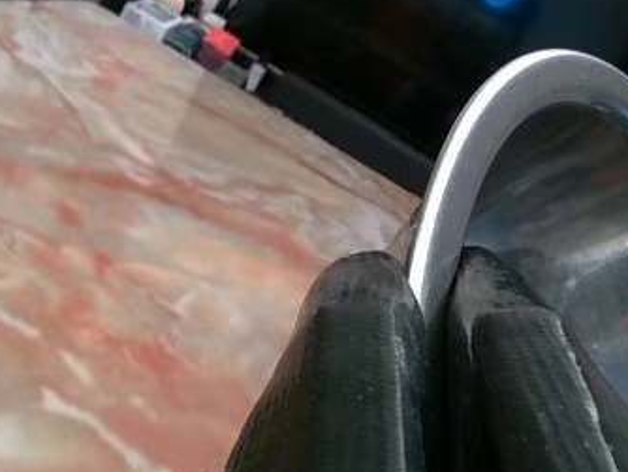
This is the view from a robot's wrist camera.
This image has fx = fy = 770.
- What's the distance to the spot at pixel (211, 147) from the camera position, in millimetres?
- ~726 mm
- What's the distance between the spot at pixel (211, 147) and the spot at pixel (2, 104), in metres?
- ~0.205 m
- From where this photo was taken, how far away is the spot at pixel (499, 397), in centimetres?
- ~6.6 cm
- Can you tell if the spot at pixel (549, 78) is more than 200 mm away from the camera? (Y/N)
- N
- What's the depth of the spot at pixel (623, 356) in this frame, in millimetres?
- ~175 mm
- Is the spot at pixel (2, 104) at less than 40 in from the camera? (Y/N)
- Y
